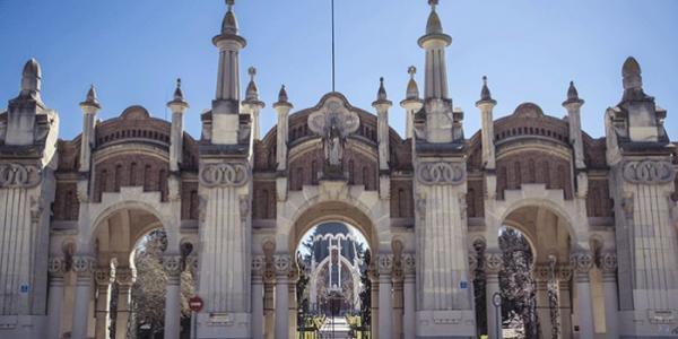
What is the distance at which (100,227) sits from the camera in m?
35.0

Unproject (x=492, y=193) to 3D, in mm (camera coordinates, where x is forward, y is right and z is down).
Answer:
(32219, 6500, 1031)

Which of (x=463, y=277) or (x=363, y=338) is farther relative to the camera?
(x=363, y=338)

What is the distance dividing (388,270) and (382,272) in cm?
26

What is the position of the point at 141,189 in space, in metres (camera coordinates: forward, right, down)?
(32.56, -8.46, 0.85)

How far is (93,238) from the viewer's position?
3238 cm

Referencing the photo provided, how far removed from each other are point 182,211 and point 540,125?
16.1 meters

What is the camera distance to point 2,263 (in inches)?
1200

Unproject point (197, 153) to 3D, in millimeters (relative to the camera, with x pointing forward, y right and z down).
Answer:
(33125, -6190, -715)

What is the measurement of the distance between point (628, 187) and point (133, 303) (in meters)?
32.0

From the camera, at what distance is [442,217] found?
3084cm

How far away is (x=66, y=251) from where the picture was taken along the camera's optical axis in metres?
32.2

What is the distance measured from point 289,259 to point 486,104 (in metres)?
10.7

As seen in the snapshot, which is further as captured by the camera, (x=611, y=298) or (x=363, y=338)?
(x=363, y=338)

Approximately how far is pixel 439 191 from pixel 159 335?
1196 inches

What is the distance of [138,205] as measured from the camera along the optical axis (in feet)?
107

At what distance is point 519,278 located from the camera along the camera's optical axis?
5684 centimetres

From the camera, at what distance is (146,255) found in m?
53.9

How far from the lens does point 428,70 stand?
3284 centimetres

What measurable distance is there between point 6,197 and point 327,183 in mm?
13168
